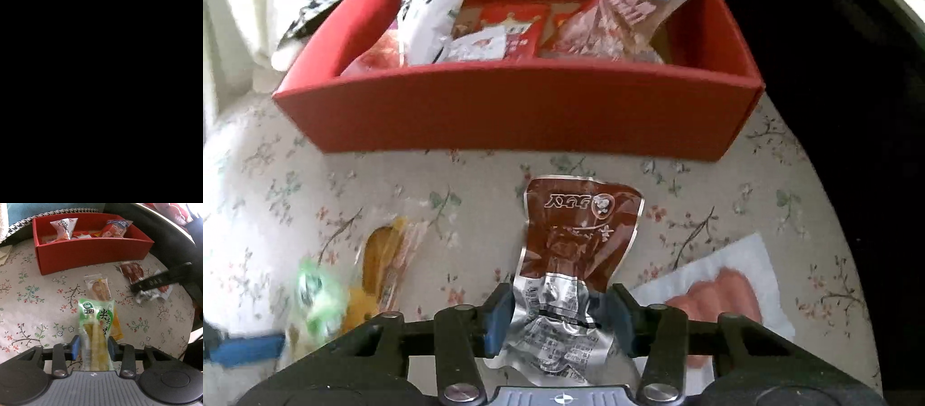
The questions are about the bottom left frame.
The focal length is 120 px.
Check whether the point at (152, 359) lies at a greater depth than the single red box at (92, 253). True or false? false
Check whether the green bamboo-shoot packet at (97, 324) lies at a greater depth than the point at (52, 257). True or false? false
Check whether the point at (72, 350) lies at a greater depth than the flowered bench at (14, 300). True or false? false
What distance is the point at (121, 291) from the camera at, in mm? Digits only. 234
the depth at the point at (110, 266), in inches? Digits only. 10
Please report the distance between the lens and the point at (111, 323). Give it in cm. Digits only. 16
